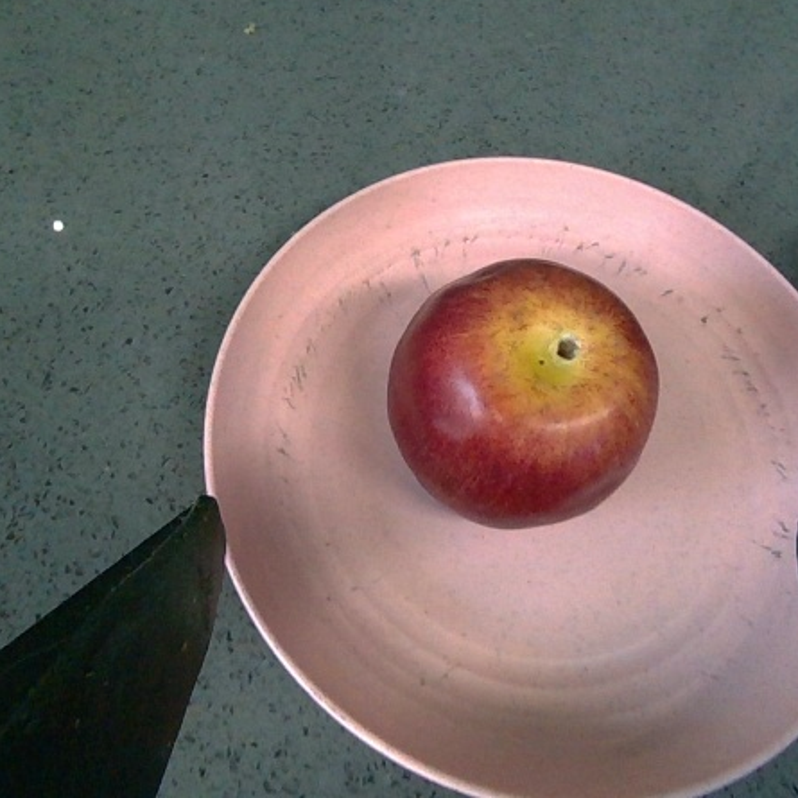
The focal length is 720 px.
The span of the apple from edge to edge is 76 mm.
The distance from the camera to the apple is 185 mm.
